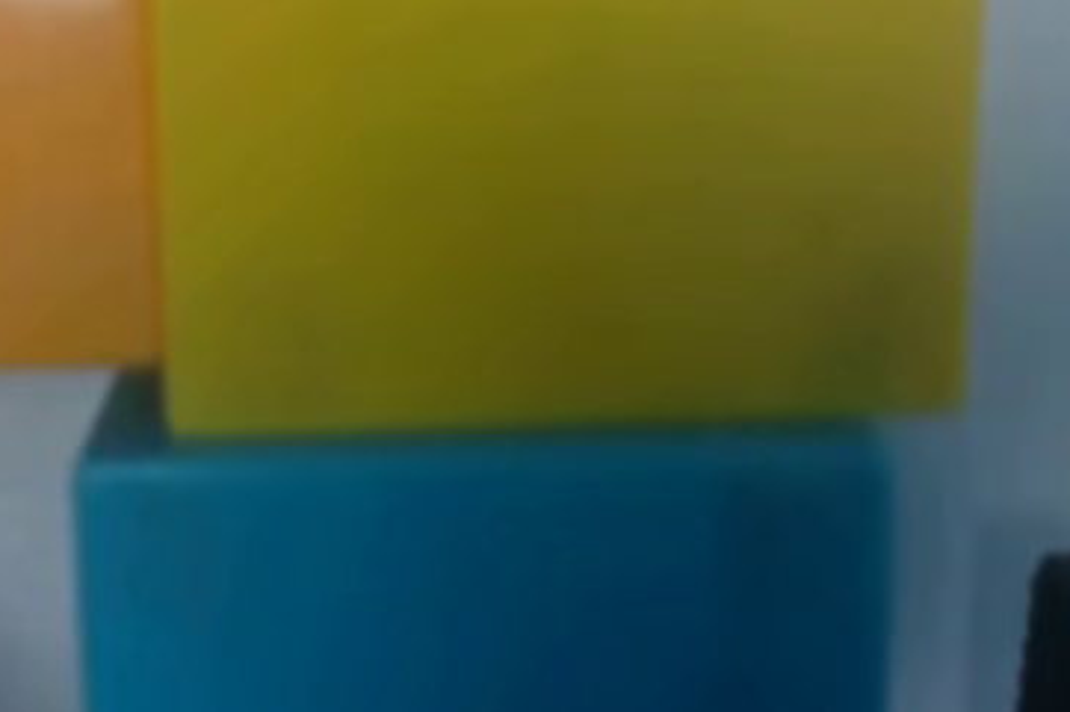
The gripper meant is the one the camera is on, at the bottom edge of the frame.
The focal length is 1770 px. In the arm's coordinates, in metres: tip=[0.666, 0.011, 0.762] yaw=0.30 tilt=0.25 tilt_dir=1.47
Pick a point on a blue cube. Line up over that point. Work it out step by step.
Blue cube: pixel (483, 669)
Spot straight below the gripper: (426, 678)
Gap right in the image ≈ 0.000 m
Gap up in the image ≈ 0.010 m
Image right, in the arm's axes = (cos(yaw), sin(yaw)) = (cos(0.30), sin(0.30)) = (0.955, 0.296)
Image up, in the arm's axes = (-sin(yaw), cos(yaw)) = (-0.296, 0.955)
Move = gap right × image right + gap up × image up = 0.000 × (0.955, 0.296) + 0.010 × (-0.296, 0.955) = (-0.003, 0.010) m
New position = tip + move = (0.666, 0.011) + (-0.003, 0.010) = (0.663, 0.021) m
Length of the move = √((-0.003)² + 0.010²) = 0.010 m
Lined up to begin with (within 0.02 m)? 0.010 < 0.02, so yes
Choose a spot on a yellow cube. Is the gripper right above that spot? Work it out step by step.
Yellow cube: pixel (571, 4)
Spot straight below the gripper: (426, 678)
Gap right in the image ≈ 0.005 m
Gap up in the image ≈ 0.046 m
Image right, in the arm's axes = (cos(yaw), sin(yaw)) = (cos(0.30), sin(0.30)) = (0.955, 0.296)
Image up, in the arm's axes = (-sin(yaw), cos(yaw)) = (-0.296, 0.955)
Move = gap right × image right + gap up × image up = 0.005 × (0.955, 0.296) + 0.046 × (-0.296, 0.955) = (-0.009, 0.045) m
New position = tip + move = (0.666, 0.011) + (-0.009, 0.045) = (0.657, 0.056) m
Length of the move = √((-0.009)² + 0.045²) = 0.046 m
Lined up (within 0.02 m)? 0.046 ≥ 0.02, so no
